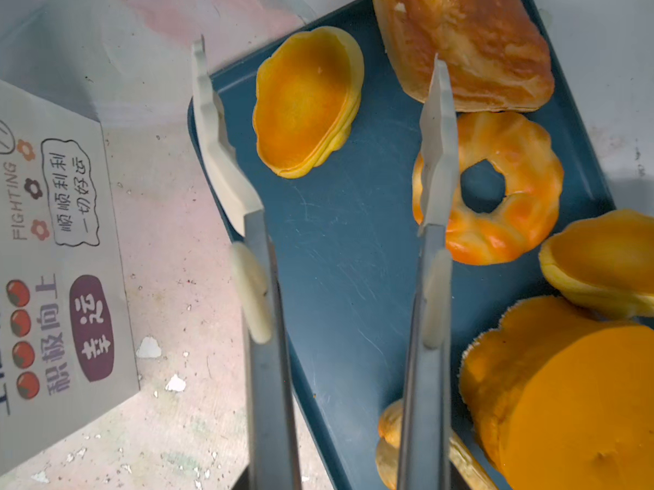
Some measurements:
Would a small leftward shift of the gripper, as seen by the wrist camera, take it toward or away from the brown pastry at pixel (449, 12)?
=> away from
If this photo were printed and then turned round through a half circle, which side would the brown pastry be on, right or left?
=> left
